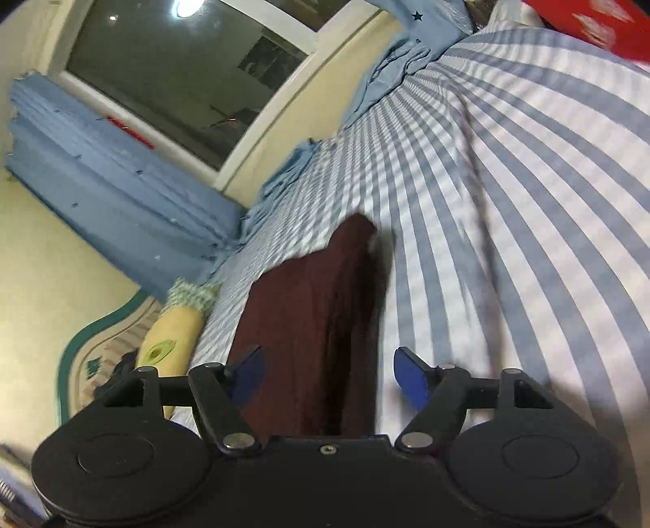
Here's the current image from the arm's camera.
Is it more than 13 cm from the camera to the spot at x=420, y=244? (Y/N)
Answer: Y
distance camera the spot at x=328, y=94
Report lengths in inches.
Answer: roughly 42.8 in
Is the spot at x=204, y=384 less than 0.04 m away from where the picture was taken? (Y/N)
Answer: N
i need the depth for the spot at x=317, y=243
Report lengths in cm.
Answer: roughly 53.2 cm
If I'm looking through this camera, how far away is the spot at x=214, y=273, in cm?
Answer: roughly 162.4 cm
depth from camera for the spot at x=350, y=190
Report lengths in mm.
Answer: roughly 555 mm
